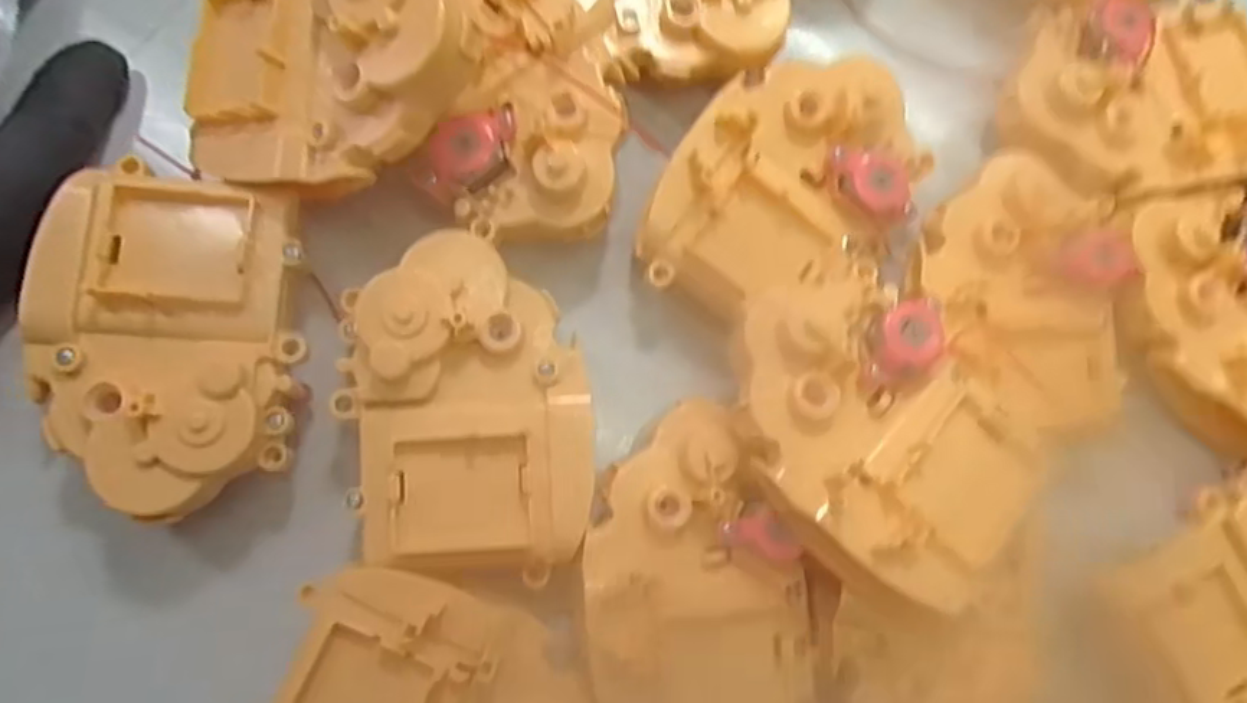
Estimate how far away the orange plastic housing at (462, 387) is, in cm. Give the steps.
Endpoints: (462, 230), (462, 569)
Real size: about 10.4 cm
Apparent size = 569 - 230 = 339 px
Focal length: about 860 px
Distance = focal length * real size / apparent size = 860 * 10.4 / 339 = 26.4 cm
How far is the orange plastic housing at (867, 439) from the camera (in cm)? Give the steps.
Endpoints: (742, 314), (998, 560)
Real size: about 10.3 cm
Apparent size = sqrt((998 - 742)^2 + (560 - 314)^2) = 355 px
Distance = focal length * real size / apparent size = 860 * 10.3 / 355 = 25.0 cm
